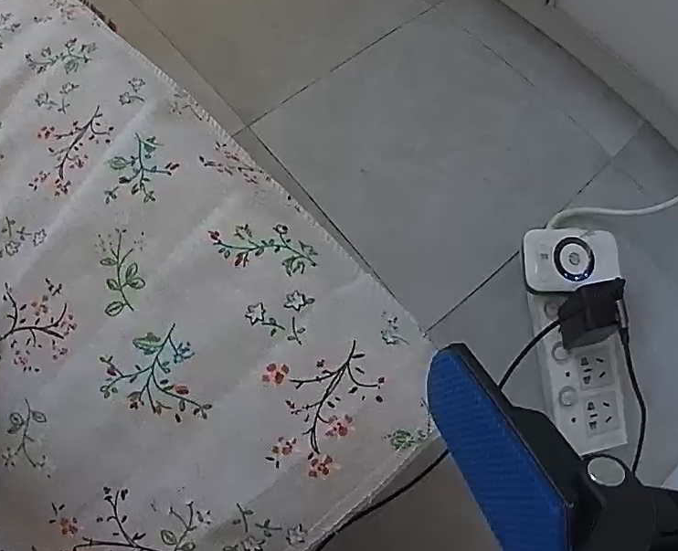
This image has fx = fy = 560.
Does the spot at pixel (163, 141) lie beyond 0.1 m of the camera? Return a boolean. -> true
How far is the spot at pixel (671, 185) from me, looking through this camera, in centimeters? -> around 57.2 cm
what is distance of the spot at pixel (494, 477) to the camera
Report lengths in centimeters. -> around 9.3 cm
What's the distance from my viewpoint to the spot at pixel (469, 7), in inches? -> around 26.5 in
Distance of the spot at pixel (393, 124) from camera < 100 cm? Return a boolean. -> true
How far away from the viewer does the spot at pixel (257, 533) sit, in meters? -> around 0.223 m
